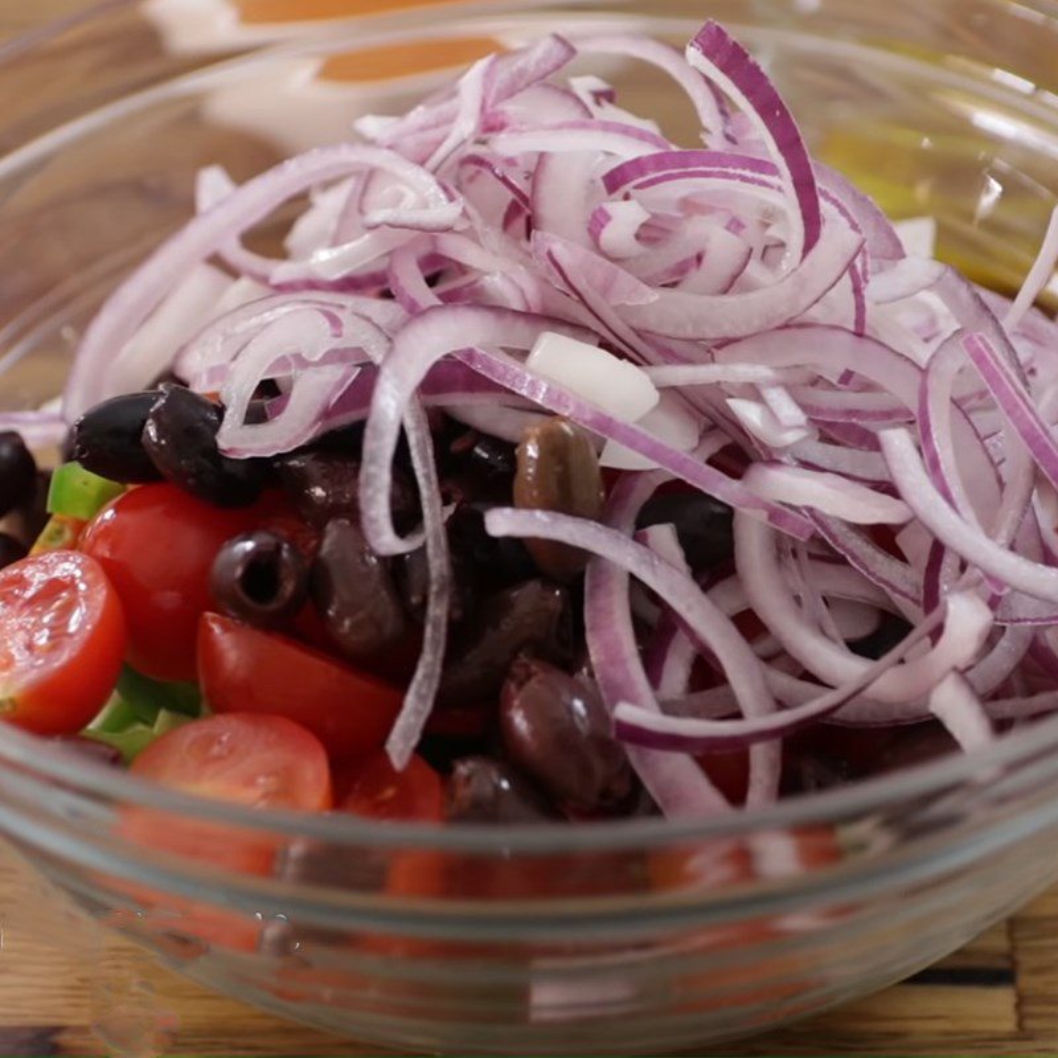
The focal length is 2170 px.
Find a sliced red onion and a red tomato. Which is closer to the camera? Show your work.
Sliced red onion: pixel (199, 250), depth ≈ 39.3 cm
Red tomato: pixel (230, 779), depth ≈ 30.5 cm
Compare the depths: 30.5 < 39.3
Answer: red tomato
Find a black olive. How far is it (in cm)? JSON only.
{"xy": [564, 738], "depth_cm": 29.6}
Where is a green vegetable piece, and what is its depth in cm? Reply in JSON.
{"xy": [136, 733], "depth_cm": 33.8}
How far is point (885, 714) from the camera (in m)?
0.311
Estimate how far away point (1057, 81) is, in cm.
42.6
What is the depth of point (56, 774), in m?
0.275
